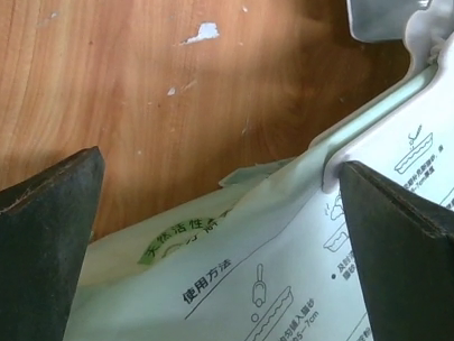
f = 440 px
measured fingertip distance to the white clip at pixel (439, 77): 8.8 centimetres.
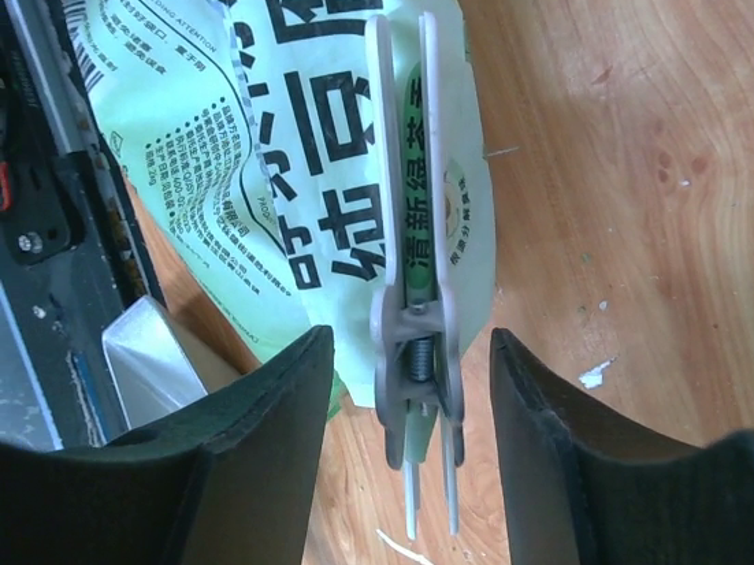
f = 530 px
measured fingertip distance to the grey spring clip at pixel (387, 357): 1.9 centimetres.
